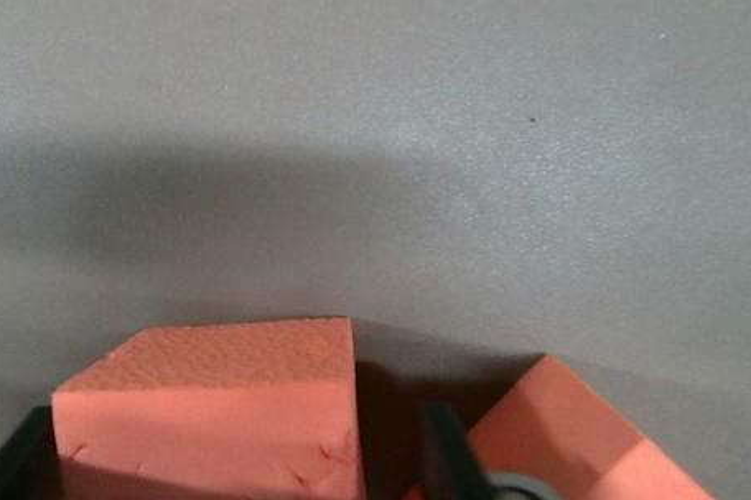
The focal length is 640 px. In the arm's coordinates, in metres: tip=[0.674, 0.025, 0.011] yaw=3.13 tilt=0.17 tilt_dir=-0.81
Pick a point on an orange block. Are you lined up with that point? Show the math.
Orange block: pixel (206, 439)
Where the gripper would land: (241, 418)
Error right in the image ≈ 0.001 m
Error up in the image ≈ 0.011 m (measured parallel to the ground, though from here the point appears below the landing spot)
Image right, in the arm's axes = (cos(yaw), sin(yaw)) = (cos(3.13), sin(3.13)) = (-1.000, 0.012)
Image up, in the arm's axes = (-sin(yaw), cos(yaw)) = (-0.012, -1.000)
Move = error right × image right + error up × image up = 0.001 × (-1.000, 0.012) + 0.011 × (-0.012, -1.000) = (-0.001, -0.011) m
New position = tip + move = (0.674, 0.025) + (-0.001, -0.011) = (0.673, 0.014) m
Distance to move = √((-0.001)² + (-0.011)²) = 0.011 m
Lined up (within 0.02 m)? 0.011 < 0.02, so yes
